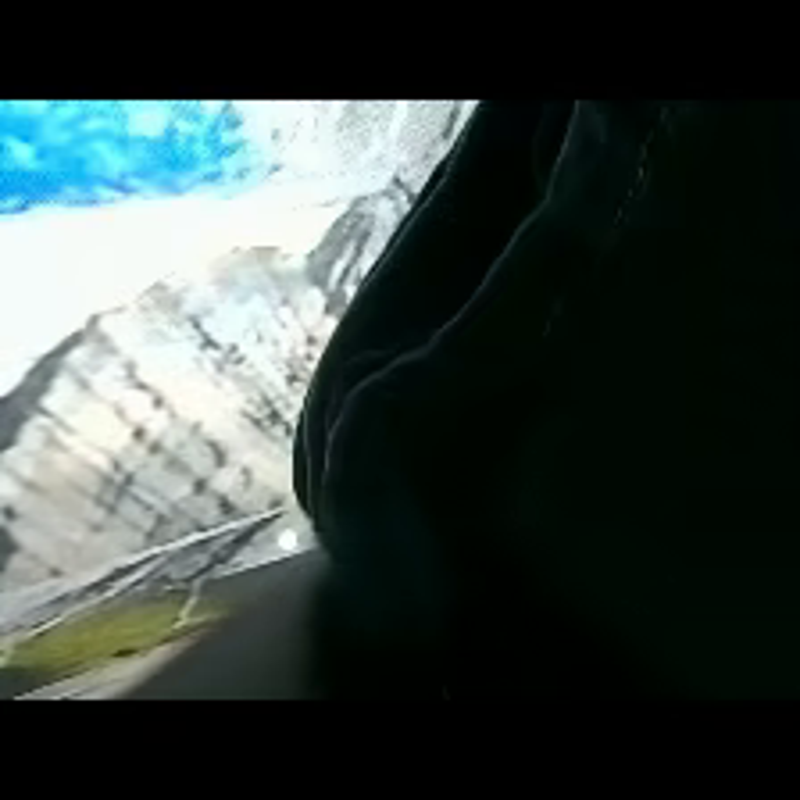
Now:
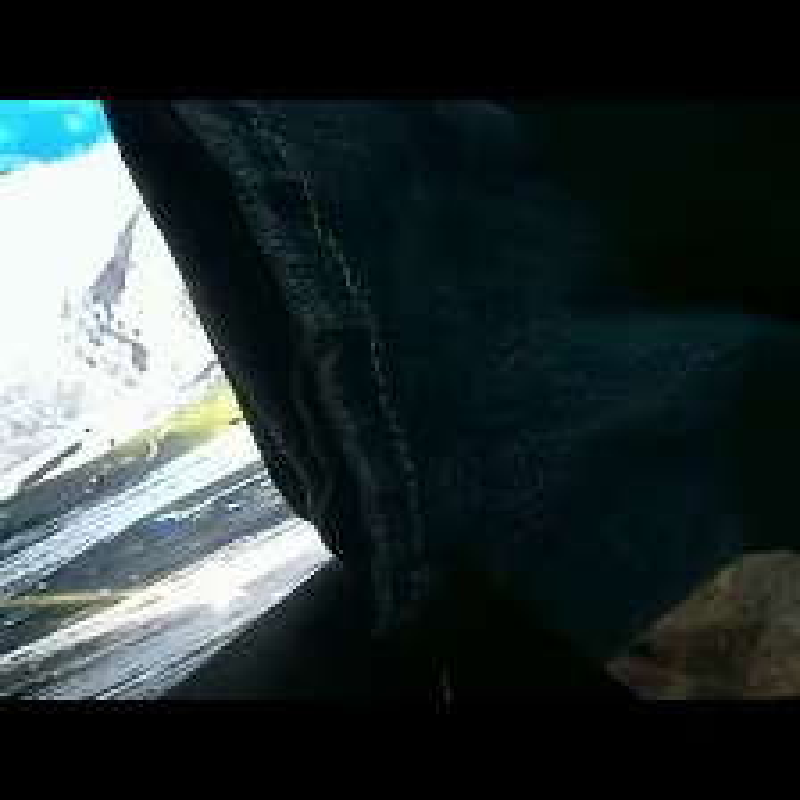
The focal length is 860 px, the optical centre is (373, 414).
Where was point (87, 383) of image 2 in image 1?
out of view
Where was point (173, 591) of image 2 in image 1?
out of view
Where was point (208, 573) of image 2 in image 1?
out of view
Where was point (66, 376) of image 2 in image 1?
out of view
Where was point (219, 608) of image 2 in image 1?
out of view
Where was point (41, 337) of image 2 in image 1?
out of view
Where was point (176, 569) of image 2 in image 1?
out of view
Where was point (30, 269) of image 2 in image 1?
out of view
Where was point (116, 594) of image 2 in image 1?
out of view
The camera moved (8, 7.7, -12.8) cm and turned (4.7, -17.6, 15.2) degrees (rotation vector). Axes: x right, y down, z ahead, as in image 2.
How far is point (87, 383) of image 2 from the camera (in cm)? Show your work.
Match in image 1: out of view, so can't triangulate
Depth by eye ≈ 30.9 cm
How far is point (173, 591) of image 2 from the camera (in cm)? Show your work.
Match in image 1: out of view, so can't triangulate
Depth by eye ≈ 34.9 cm
